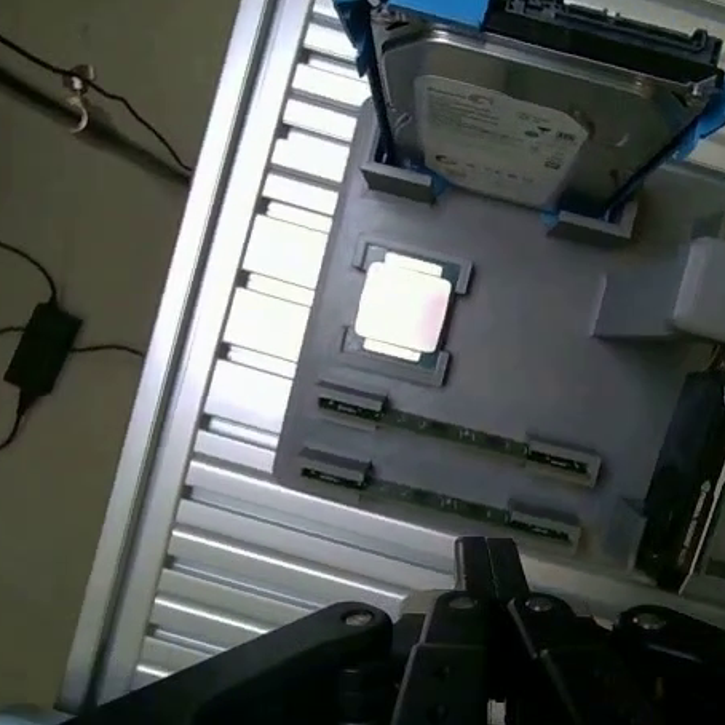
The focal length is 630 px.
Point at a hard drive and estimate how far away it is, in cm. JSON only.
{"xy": [548, 110], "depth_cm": 20.1}
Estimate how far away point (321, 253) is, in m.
0.330
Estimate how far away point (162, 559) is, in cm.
34.2
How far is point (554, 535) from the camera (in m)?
0.313
